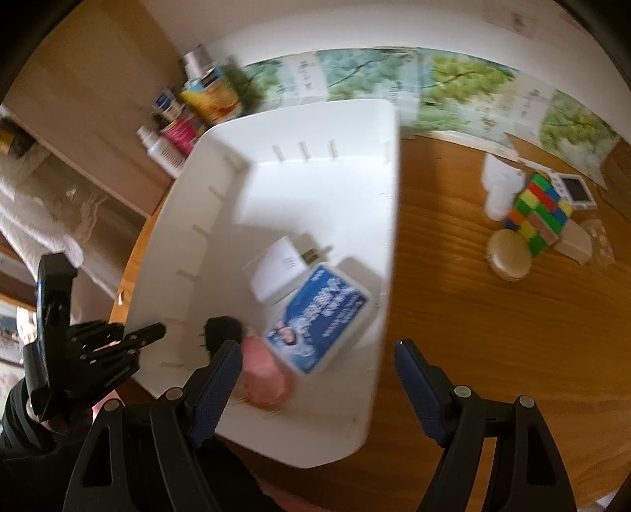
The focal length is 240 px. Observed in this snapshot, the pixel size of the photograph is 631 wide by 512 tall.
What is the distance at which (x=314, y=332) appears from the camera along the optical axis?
0.20 meters

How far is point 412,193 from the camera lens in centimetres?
25.0

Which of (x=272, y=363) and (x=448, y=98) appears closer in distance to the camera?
(x=272, y=363)

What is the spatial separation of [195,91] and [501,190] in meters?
0.48

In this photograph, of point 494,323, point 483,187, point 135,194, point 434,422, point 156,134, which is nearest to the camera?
point 434,422

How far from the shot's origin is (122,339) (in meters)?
0.19

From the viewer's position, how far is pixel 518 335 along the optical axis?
17.5 cm

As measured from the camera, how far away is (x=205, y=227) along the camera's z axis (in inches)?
11.61

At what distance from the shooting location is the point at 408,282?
0.22m

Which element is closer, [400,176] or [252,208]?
[400,176]

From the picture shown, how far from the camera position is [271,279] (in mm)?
231

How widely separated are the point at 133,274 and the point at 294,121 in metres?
0.37

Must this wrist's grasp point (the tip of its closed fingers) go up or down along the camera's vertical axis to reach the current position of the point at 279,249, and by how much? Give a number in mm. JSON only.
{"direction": "up", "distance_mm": 65}

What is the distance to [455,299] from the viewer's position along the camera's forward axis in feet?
0.67

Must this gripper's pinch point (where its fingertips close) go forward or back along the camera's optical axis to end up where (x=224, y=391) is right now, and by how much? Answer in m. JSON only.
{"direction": "back", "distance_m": 0.043}

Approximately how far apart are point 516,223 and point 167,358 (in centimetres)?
42.0

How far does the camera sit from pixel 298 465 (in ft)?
0.38

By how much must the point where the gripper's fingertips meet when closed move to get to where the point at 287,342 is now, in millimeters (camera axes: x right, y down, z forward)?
(-28, 19, 71)

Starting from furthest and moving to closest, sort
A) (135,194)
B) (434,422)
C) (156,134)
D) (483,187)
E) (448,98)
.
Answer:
(135,194) → (156,134) → (448,98) → (483,187) → (434,422)

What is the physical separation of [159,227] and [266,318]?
160 mm

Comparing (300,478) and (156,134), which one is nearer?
(300,478)

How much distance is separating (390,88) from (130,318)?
480 mm

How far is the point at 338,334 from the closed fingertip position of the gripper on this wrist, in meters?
0.06

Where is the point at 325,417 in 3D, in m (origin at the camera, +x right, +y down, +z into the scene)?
(0.006, 0.132, 0.203)

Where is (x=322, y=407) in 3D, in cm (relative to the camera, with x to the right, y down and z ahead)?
(0.3, 12.2, 20.6)

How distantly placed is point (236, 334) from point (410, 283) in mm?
179

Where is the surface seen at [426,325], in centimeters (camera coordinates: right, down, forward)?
(9.8, 4.4, 20.7)
